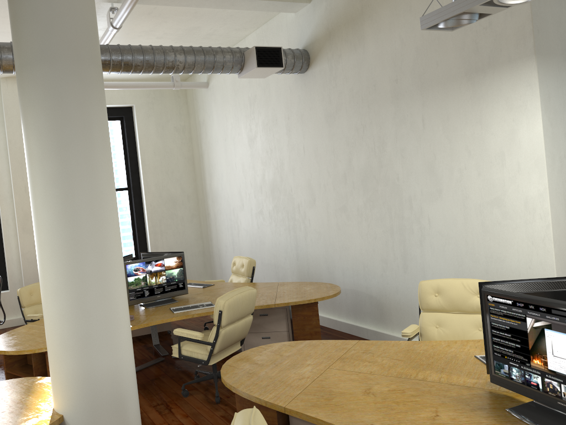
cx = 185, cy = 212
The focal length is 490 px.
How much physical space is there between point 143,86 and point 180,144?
176cm

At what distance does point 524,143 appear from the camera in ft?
13.3

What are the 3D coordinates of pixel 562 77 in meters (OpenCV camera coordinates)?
(3.11, -1.11, 4.04)

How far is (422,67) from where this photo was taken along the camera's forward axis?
4908 millimetres

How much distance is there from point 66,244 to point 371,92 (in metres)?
4.22

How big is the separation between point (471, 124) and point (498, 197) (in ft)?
2.31

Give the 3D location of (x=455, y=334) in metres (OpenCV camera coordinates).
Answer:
(2.20, 0.99, 3.98)

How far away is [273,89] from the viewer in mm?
7344

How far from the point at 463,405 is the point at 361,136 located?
387cm

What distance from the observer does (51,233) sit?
2.81 metres

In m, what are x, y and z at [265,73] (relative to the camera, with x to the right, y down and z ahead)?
(1.02, -1.75, 6.18)

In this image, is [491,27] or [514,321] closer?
[514,321]

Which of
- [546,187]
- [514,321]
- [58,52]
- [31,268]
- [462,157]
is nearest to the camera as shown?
[514,321]

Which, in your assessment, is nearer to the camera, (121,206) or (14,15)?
(14,15)

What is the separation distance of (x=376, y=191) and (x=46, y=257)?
4147 millimetres

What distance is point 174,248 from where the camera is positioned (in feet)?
33.1

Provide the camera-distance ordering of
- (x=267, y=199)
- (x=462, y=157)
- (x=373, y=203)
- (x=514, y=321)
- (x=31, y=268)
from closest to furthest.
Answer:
(x=514, y=321) → (x=462, y=157) → (x=373, y=203) → (x=267, y=199) → (x=31, y=268)

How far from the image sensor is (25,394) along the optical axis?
3272 mm

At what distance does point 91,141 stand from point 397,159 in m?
3.77

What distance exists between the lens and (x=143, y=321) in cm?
497

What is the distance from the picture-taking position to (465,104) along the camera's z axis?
452 centimetres

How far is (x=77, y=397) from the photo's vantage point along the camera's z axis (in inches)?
111
